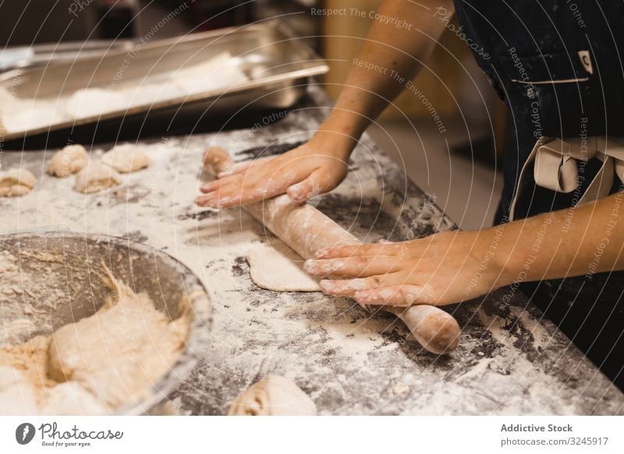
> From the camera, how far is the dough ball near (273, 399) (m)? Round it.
0.73 metres
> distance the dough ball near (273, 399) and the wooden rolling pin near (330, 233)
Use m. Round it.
0.22 metres
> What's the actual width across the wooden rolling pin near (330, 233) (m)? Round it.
0.04 metres
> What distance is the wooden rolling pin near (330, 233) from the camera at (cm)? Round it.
89 centimetres
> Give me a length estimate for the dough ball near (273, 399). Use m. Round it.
0.07 metres
